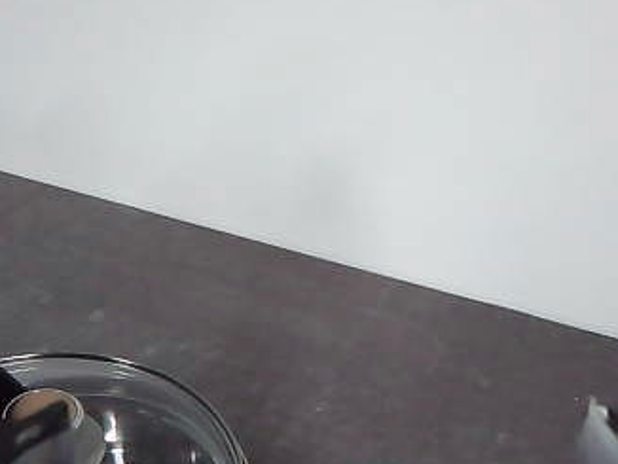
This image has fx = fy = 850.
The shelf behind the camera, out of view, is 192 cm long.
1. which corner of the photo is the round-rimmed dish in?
bottom left
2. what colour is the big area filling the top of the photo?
It's white, or a very pale grey.
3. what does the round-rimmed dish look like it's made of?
clear glass or clear plastic
4. Which is farther from the spot the photo was taken from, the spot at (188, 150) or the table at (469, 396)? Reply in plain English.
As for the spot at (188, 150) and the table at (469, 396), the farther away is the spot at (188, 150).
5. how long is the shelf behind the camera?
The shelf is 192 cm long.
